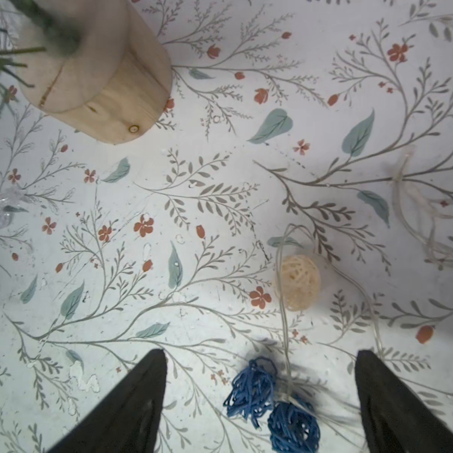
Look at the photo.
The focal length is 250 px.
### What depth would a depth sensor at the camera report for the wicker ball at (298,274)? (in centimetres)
17.1

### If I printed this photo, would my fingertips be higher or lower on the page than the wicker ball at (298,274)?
lower

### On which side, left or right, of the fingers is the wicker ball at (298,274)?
right

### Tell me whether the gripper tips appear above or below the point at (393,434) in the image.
above

